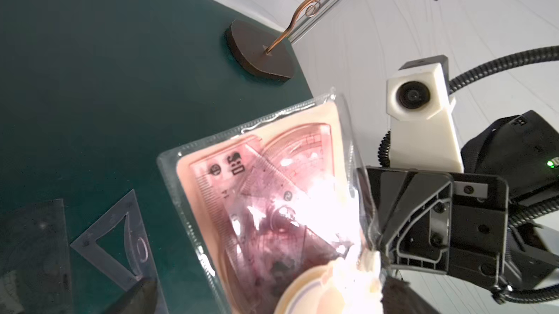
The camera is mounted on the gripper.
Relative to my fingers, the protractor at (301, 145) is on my right.
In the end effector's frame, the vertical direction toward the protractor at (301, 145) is up.
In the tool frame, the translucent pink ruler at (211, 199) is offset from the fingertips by 1.0 inches left, 1.2 inches up and 0.7 inches forward.
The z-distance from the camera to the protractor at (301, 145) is 4.3 inches.
